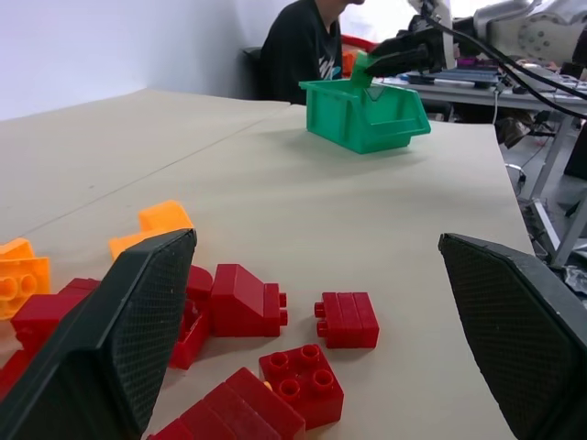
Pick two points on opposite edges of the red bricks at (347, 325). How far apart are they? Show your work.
Real size: about 3.2 cm
Opposite edges: (347, 292), (347, 347)
Size in the image = 347 - 292 = 55 px
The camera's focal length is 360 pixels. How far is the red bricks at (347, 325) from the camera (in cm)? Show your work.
Distance = focal length * real size / size in the image = 360 * 3.2 / 55 = 20.9 cm
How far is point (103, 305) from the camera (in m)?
0.061
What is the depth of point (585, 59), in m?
0.364
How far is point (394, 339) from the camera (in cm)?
21.0
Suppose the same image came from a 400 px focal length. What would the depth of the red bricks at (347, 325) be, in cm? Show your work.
Distance = focal length * real size / size in the image = 400 * 3.2 / 55 = 23.3 cm
